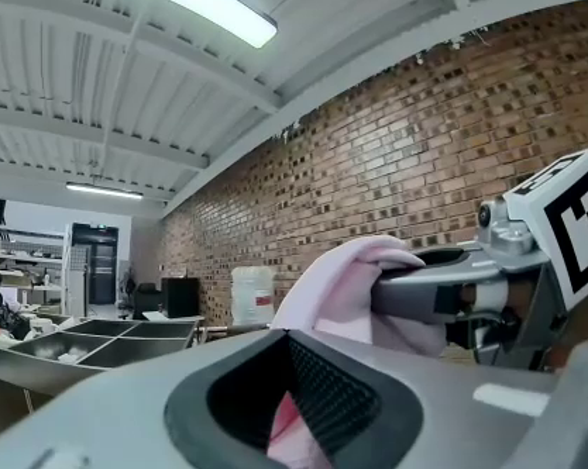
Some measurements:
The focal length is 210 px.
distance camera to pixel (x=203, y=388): 5.6 centimetres
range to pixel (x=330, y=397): 7.6 centimetres
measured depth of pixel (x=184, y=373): 6.2 centimetres
